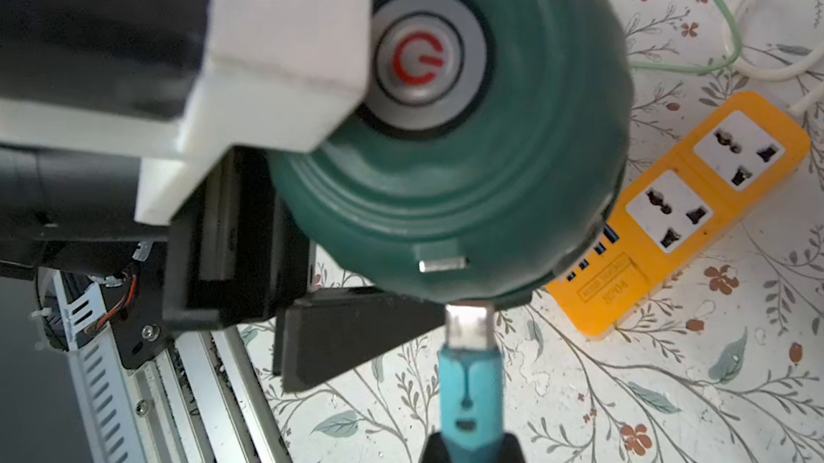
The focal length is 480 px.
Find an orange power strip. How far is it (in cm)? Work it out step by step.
Pixel: (749, 146)
Edge pixels: (562, 309), (785, 114)
Size in pixels = sqrt((785 - 562)^2 + (309 - 114)^2) = 296 px
Physical size: about 16.0 cm
Distance from the camera = focal length * physical size / size in pixels = 480 * 16.0 / 296 = 25.9 cm
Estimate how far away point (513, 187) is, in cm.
8.3
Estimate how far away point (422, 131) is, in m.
0.086
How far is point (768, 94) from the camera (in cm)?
30.3
